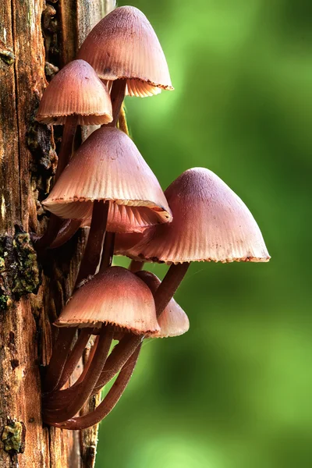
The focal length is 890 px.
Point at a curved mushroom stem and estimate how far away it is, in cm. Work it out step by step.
Position in the image: (82, 274)
Edge pixels: (49, 391), (107, 201)
Apparent span = sqrt((107 - 49)^2 + (391 - 201)^2) = 199 px
Physical span: about 4.2 cm
Depth = focal length * physical span / apparent span = 890 * 4.2 / 199 = 18.8 cm
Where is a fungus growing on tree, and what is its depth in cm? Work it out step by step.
Position in the image: (136, 228)
Edge pixels: (105, 415), (146, 19)
Apparent span = sqrt((146 - 105)^2 + (415 - 19)^2) = 398 px
Physical span: about 8.3 cm
Depth = focal length * physical span / apparent span = 890 * 8.3 / 398 = 18.6 cm
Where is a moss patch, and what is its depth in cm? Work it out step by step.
Position in the image: (25, 266)
Edge pixels: (23, 233), (26, 293)
Apparent span = sqrt((26 - 23)^2 + (293 - 233)^2) = 60 px
Physical span: about 1.3 cm
Depth = focal length * physical span / apparent span = 890 * 1.3 / 60 = 19.3 cm
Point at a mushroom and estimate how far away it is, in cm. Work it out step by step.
Position in the image: (193, 239)
Edge pixels: (95, 388), (231, 189)
Apparent span = sqrt((231 - 95)^2 + (388 - 189)^2) = 241 px
Physical span: about 5.0 cm
Depth = focal length * physical span / apparent span = 890 * 5.0 / 241 = 18.5 cm
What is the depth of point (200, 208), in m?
0.185
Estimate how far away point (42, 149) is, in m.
0.194
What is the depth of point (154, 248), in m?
0.185
